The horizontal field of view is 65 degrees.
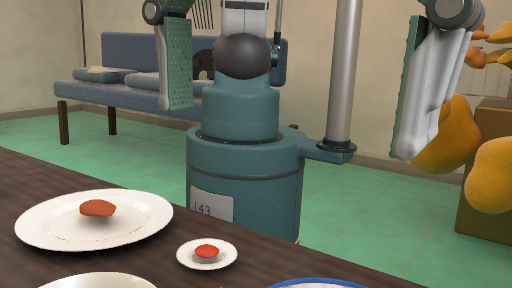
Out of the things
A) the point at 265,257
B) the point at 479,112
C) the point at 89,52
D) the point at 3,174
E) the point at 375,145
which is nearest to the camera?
the point at 265,257

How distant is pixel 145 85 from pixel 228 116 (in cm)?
291.0

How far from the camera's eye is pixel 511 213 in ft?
8.103

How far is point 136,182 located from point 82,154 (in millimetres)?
1068

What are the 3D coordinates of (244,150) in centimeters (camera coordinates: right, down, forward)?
(-2.4, 1.4, 84.2)

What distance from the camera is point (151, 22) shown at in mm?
291

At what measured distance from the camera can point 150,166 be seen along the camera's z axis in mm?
3778

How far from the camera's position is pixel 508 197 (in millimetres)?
2186

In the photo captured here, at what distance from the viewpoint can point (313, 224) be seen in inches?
106.45

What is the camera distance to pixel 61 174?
104.1 cm

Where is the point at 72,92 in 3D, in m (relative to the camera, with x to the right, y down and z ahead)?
(-1.840, -0.517, 4.041)

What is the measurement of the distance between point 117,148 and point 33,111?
2.277 metres

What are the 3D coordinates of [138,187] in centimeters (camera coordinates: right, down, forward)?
(-94.3, 34.9, 323.2)

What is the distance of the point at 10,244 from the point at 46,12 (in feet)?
19.778

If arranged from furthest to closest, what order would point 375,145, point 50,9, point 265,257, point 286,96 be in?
point 50,9, point 286,96, point 375,145, point 265,257

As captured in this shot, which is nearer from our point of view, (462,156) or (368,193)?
(462,156)

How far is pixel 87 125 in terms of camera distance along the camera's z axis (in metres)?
5.391

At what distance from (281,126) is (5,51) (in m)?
5.616

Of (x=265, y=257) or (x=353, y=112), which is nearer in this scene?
(x=265, y=257)

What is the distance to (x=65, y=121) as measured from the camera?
4332mm

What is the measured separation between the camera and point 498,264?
2296 mm

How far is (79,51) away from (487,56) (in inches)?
221.58

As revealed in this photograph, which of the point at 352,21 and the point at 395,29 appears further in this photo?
the point at 395,29
